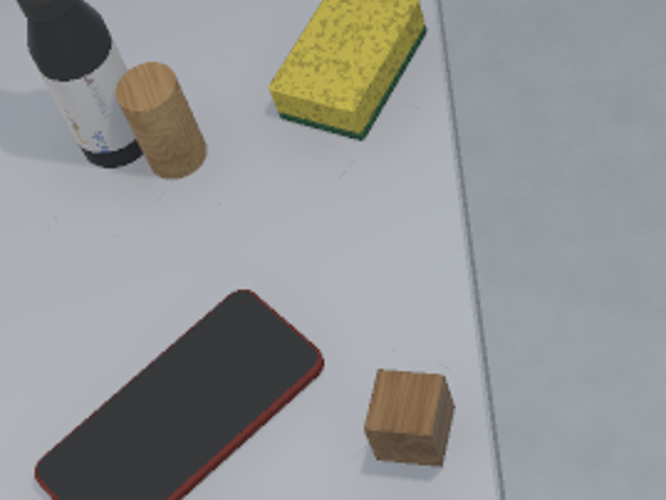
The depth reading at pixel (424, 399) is 87 cm.
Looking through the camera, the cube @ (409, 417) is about 86 cm away.
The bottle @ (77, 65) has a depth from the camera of 97 cm.
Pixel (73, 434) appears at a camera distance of 93 cm.
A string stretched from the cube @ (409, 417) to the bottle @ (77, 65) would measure 27 cm.
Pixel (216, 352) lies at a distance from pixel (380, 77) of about 18 cm.
